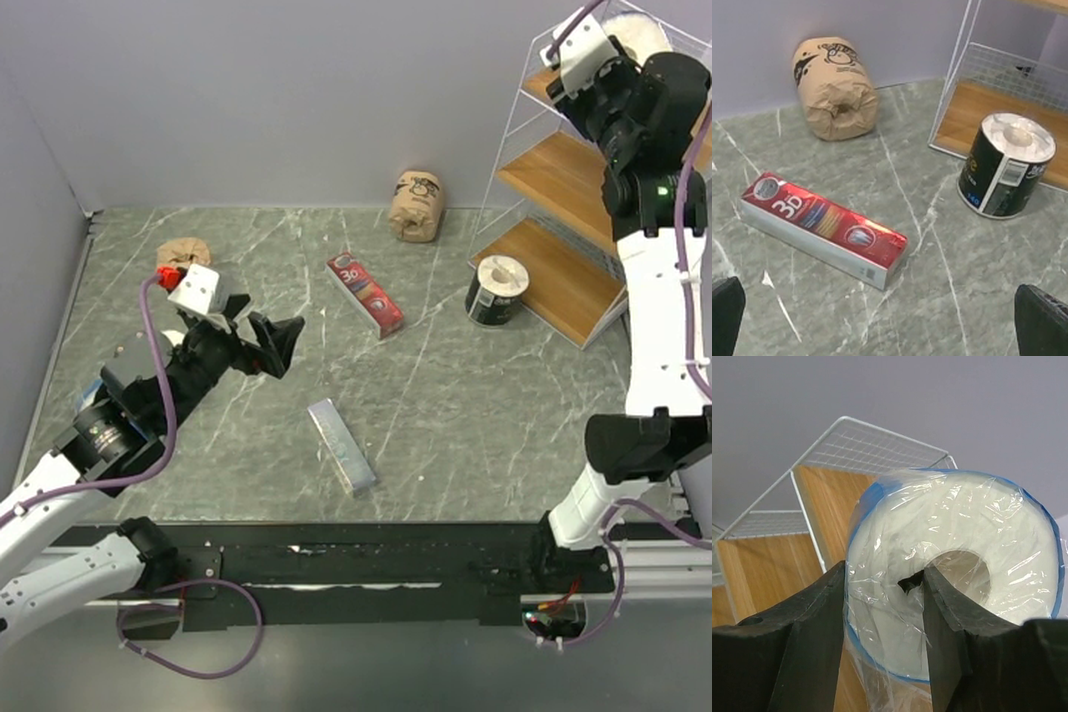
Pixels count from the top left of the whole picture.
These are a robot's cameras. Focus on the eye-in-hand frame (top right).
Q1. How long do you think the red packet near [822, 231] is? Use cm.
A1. ~19.9 centimeters

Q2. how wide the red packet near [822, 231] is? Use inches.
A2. ~2.6 inches

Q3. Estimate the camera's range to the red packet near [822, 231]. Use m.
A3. ~0.551 meters

